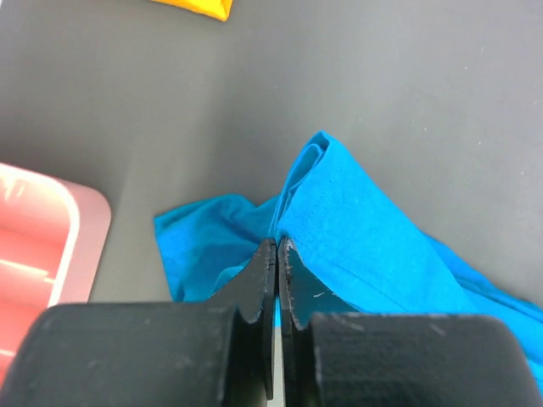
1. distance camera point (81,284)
Measured from the camera, point (81,284) is 25.2 centimetres away.
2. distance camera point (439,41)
Measured from the camera, point (439,41) is 31.2 centimetres away.
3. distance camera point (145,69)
Measured from the camera, point (145,69) is 28.7 centimetres away.
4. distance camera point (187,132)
Measured from the camera, point (187,132) is 29.3 centimetres away.
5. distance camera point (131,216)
Measured from the camera, point (131,216) is 29.1 centimetres away.
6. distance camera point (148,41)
Measured from the camera, point (148,41) is 28.6 centimetres away.
